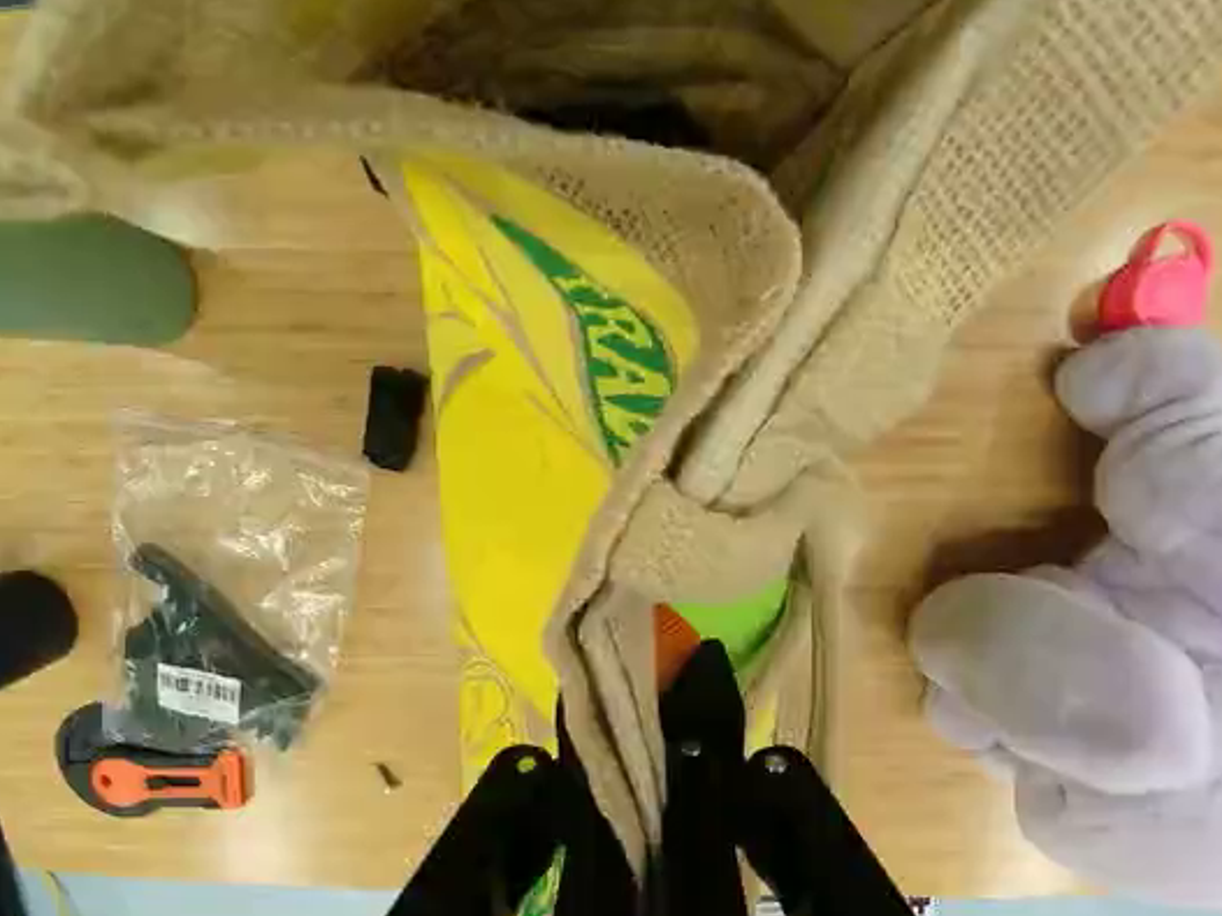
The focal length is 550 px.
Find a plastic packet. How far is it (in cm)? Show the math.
Position in the image: (237, 522)
Edges: (214, 747), (246, 429)
Size in pixels = sqrt((246 - 214)^2 + (747 - 429)^2) = 320 px
True size ≈ 22.4 cm
Distance = focal length * true size / size in pixels = 550 * 22.4 / 320 = 38.5 cm
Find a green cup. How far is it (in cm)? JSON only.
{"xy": [93, 279], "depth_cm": 27.0}
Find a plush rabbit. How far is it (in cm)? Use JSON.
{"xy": [1132, 678], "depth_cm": 23.6}
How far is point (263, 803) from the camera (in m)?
0.408
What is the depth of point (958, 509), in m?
0.370
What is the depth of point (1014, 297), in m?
0.345
